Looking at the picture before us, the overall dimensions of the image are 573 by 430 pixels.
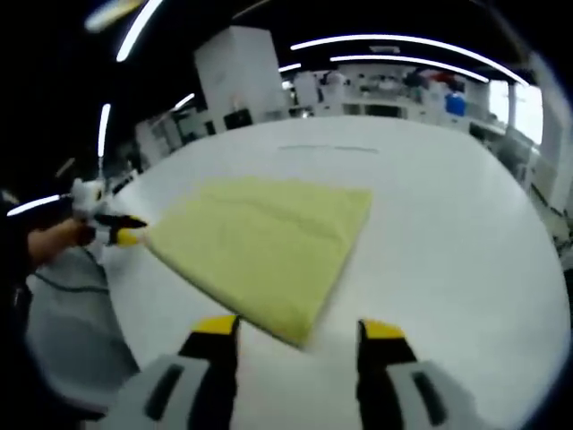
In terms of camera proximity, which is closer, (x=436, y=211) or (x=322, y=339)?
(x=322, y=339)

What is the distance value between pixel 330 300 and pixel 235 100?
311.8cm

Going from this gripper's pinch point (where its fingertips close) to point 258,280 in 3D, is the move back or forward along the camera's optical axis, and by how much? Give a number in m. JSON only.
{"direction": "forward", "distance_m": 0.048}

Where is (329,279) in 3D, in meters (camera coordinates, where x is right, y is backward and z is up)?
(0.032, -0.161, -0.045)

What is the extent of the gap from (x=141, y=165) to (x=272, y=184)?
5.91 meters

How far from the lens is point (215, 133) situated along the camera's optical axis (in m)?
2.88

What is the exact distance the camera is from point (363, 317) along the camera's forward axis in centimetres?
13.0

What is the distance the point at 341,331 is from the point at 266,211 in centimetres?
18.9

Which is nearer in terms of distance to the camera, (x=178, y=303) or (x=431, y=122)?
(x=178, y=303)

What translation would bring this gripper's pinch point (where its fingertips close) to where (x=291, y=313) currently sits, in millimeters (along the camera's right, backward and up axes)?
(-13, -16, -13)

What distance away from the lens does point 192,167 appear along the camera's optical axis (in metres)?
0.63

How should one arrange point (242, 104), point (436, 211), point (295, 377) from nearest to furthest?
point (295, 377)
point (436, 211)
point (242, 104)

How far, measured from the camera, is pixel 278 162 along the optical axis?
1.406 ft

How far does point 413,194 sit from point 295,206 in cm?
17.8

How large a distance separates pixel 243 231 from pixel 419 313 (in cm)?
21.9

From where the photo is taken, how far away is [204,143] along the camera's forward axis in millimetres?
1114

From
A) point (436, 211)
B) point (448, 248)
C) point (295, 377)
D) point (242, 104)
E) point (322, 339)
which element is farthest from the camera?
point (242, 104)

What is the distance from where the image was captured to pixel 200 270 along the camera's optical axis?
20.3 cm

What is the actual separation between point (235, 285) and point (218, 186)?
0.28 meters

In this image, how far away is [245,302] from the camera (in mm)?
160

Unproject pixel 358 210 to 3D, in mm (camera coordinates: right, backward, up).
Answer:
(82, -226, 24)

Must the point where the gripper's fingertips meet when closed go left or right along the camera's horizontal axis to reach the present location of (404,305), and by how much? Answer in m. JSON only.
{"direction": "right", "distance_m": 0.080}

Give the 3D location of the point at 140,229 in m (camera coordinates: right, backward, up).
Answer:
(-0.364, -0.337, 0.001)

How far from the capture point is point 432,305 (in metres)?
0.12

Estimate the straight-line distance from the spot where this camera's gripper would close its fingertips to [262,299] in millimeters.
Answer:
50

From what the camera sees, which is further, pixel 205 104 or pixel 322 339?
pixel 205 104

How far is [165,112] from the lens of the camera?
3.87m
